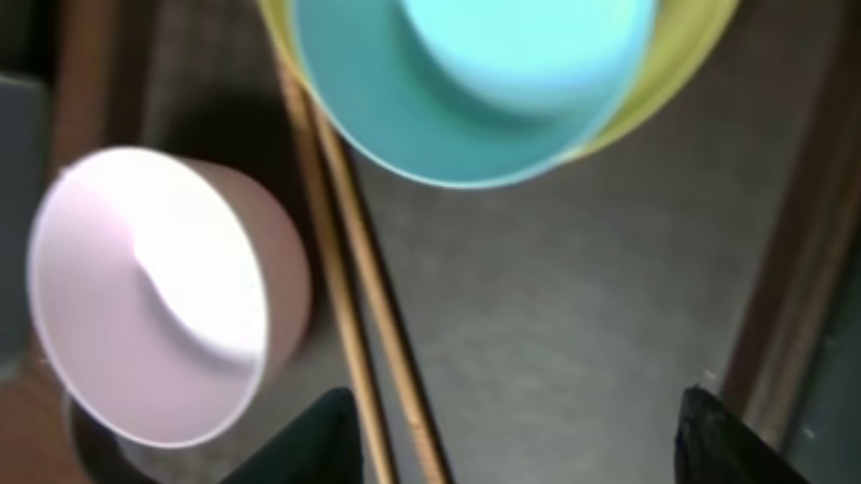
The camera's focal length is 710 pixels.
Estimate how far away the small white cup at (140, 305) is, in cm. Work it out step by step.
Actual size: about 11.7 cm
Endpoints: (70, 391), (246, 179)
Size in pixels = sqrt((246 - 70)^2 + (391 - 179)^2) = 276 px
Distance from the camera = focal length * actual size / size in pixels = 710 * 11.7 / 276 = 30.1 cm
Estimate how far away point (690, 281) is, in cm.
25.1
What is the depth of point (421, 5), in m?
0.267
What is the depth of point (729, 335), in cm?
24.8
